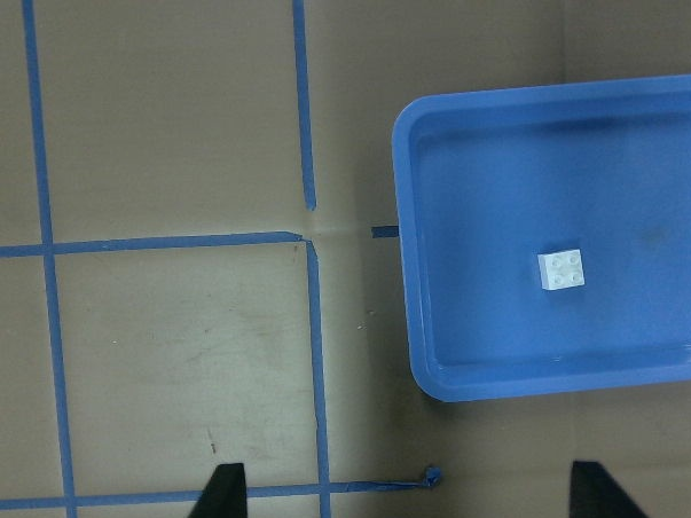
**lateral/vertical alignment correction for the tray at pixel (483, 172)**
Go 8.9cm to the right and 11.6cm up.

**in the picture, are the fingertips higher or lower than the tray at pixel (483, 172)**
In the picture, the fingertips appear lower than the tray at pixel (483, 172).

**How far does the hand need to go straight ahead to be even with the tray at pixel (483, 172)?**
I'd say 34.3cm.

